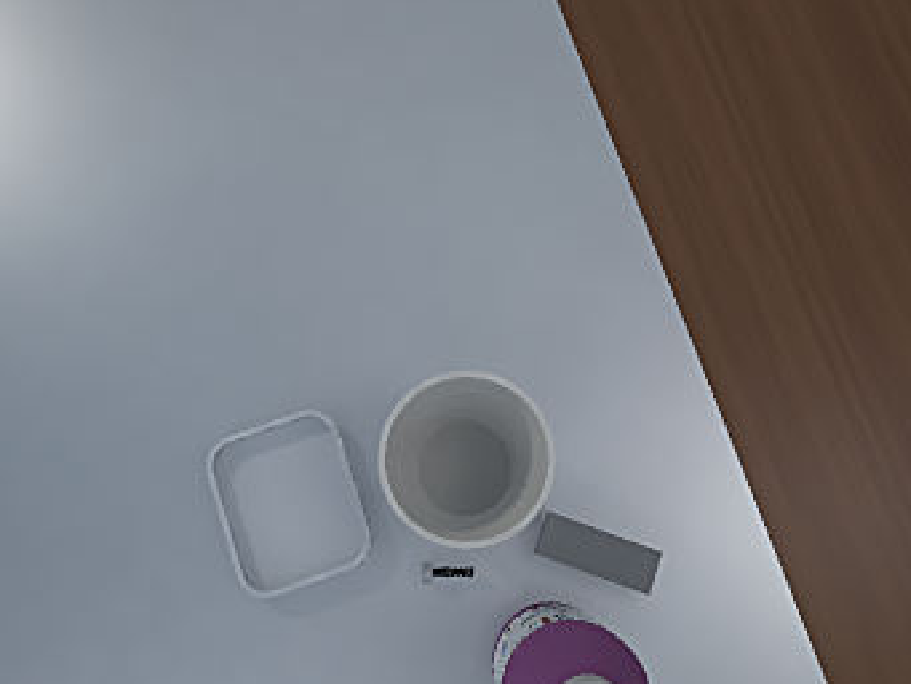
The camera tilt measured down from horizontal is 77°.
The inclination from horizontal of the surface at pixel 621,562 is 0°.
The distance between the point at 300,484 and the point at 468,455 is 9.2 cm.
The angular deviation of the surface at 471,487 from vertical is 90°.
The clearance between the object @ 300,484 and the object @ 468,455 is 2.8 cm.
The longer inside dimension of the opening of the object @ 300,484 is 8.1 cm.
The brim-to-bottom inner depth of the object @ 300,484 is 0.8 cm.
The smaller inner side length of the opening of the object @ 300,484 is 6.5 cm.
